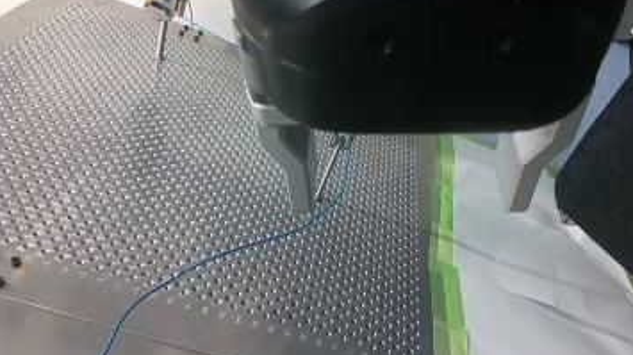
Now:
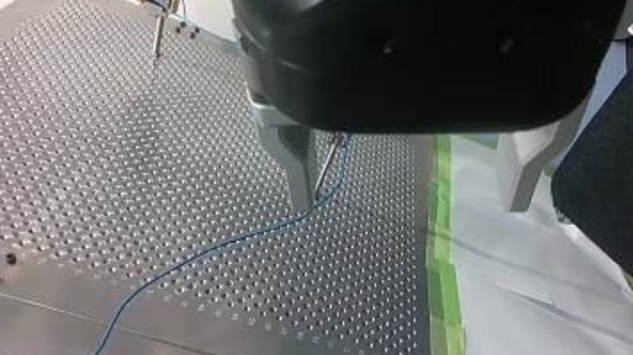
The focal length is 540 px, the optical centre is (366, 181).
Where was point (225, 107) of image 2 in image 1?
[228, 111]
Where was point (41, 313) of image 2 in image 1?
[46, 316]
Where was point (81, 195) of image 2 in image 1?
[85, 198]
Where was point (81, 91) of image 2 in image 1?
[85, 95]
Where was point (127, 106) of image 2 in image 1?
[131, 109]
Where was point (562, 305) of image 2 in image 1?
[566, 307]
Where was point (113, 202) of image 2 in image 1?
[117, 205]
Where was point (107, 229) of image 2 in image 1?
[112, 232]
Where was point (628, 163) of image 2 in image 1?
[632, 164]
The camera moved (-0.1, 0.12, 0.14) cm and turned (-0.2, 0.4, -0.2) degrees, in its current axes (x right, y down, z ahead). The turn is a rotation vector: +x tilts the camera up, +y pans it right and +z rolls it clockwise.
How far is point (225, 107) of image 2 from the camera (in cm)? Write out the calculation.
Match in image 1: (228, 111)
Lens distortion: small
With the camera's turn undone = (228, 111) rotated by (0.2, -0.4, 0.2) degrees = (224, 108)
Parallax in x = 224 - 225 = -1 px, too small to triangulate
Estimated depth: about 95.0 cm
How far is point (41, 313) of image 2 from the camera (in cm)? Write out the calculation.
Match in image 1: (46, 316)
Lens distortion: small
With the camera's turn undone = (46, 316) rotated by (0.2, -0.4, 0.2) degrees = (41, 313)
Parallax in x = 41 - 41 = 0 px, too small to triangulate
Estimated depth: about 56.0 cm
